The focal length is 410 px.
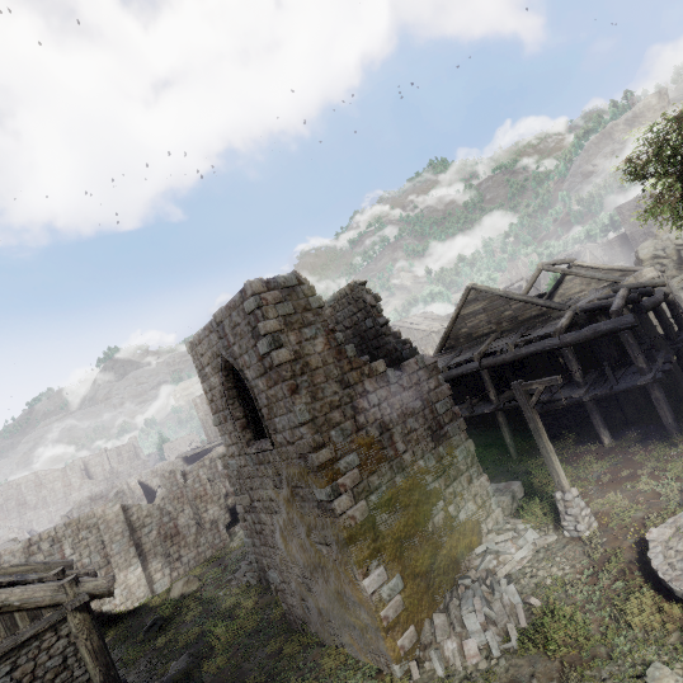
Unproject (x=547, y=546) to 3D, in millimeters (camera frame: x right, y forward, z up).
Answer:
(6264, 12271, -6221)

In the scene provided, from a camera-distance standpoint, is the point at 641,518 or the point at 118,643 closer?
the point at 641,518

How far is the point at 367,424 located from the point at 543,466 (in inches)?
395

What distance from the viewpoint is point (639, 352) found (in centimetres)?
1509

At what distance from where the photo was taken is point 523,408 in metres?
12.5

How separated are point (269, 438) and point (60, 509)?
71289 millimetres

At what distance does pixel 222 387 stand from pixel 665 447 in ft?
51.5

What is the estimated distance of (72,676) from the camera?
11052mm

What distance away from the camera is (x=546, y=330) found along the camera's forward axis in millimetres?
18108

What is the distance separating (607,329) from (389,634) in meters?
13.3

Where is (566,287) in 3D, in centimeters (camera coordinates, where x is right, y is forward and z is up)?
(1798, 3157, 428)

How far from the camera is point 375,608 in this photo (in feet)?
34.1

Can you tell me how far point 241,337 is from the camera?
474 inches

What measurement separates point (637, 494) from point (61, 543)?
28.2m

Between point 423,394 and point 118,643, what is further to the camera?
point 118,643

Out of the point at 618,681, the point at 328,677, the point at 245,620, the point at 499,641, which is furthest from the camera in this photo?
the point at 245,620

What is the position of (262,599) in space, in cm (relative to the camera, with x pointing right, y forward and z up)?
(-342, 1815, -1121)

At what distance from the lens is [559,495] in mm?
12256

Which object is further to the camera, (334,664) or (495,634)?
(334,664)

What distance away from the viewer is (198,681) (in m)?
14.5

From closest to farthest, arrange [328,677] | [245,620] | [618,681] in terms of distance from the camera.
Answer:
[618,681], [328,677], [245,620]

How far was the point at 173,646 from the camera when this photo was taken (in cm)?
1797

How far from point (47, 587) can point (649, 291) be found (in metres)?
24.6
